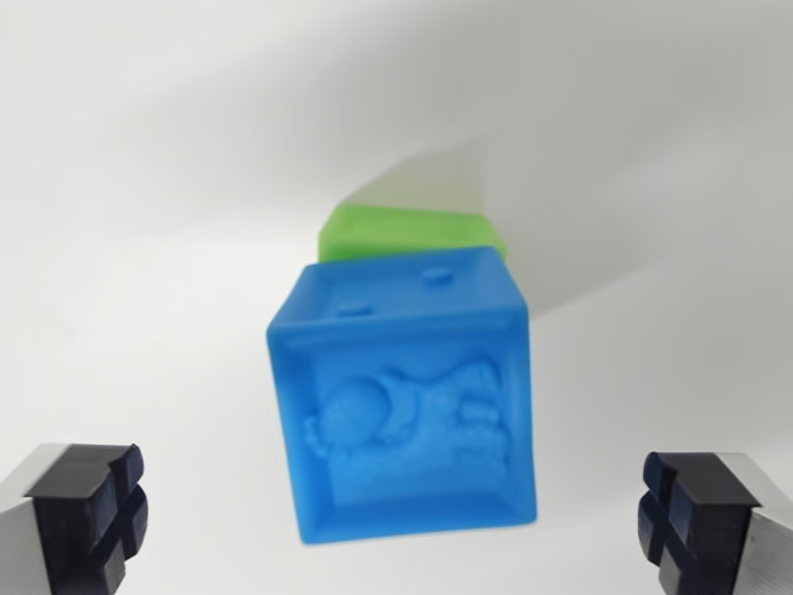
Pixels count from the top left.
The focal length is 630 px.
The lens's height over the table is 22.3 centimetres.
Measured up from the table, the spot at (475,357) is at 9.9 centimetres.
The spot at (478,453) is 10.0 centimetres above the table.
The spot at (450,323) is 9.9 centimetres above the table.
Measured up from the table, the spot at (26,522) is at 14.4 centimetres.
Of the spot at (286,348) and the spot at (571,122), the spot at (571,122) is lower.
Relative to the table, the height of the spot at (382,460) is 9.9 centimetres.
